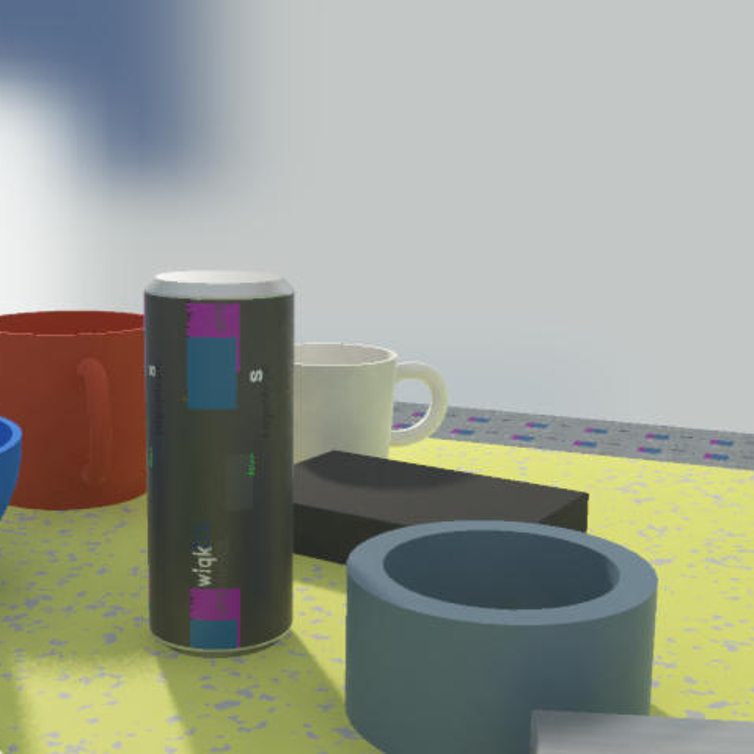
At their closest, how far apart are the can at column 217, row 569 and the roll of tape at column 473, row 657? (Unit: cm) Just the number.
4
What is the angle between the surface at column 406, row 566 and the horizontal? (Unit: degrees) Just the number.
90
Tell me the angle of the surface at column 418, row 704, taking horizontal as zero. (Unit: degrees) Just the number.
90
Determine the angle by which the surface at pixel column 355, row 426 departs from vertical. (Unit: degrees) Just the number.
4
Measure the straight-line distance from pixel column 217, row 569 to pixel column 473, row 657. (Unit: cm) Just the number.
11
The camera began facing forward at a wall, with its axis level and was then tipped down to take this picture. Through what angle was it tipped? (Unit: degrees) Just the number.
10
